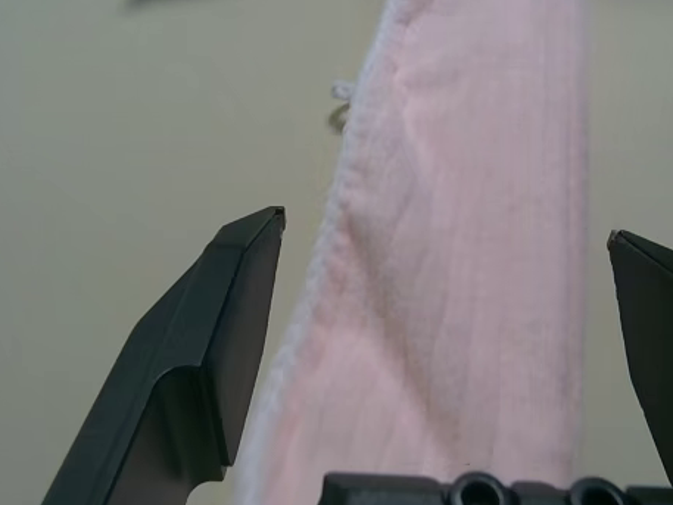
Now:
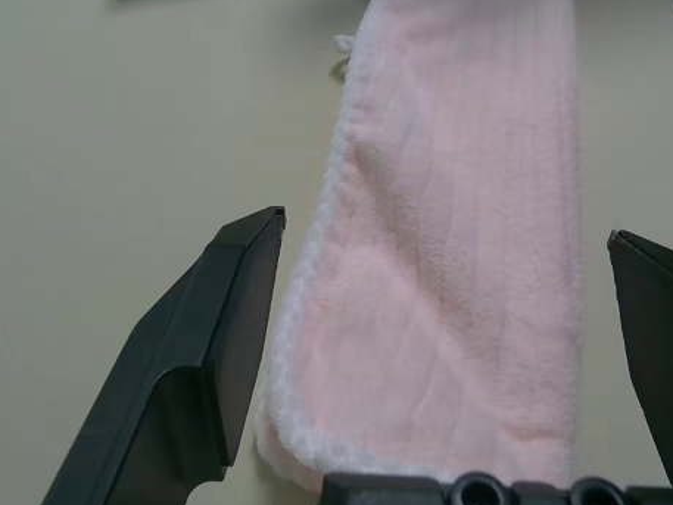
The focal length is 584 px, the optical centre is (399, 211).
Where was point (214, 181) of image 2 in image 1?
[210, 223]
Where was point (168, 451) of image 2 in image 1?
on the gripper
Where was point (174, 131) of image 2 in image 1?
[177, 161]
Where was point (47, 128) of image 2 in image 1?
[59, 148]
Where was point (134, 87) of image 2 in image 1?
[143, 106]
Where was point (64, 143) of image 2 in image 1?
[73, 167]
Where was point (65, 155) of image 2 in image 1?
[74, 180]
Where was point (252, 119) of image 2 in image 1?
[252, 153]
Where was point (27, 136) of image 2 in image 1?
[40, 156]
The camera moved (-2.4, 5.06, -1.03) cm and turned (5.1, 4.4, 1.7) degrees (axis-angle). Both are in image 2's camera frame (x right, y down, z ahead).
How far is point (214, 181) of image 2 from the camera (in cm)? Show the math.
In image 1: (210, 223)
Lens distortion: small
With the camera's turn undone = (210, 223) rotated by (-5.1, -4.4, -1.7) degrees = (159, 283)
Parallax in y = 283 − 181 = 102 px
Pixels from centre = 283 − 211 = 72 px
Depth = (focal length × move down − pixels from centre × move ahead) / parallax = (584 × 5.06 − 72 × (-1.03)) / 102 = (2955.04 − (-74.16)) / 102 = 3029.2 / 102 = 29.7 cm
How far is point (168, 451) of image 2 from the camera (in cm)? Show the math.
In image 1: it moves with the camera, so can't triangulate
Estimated depth ≈ 7.9 cm
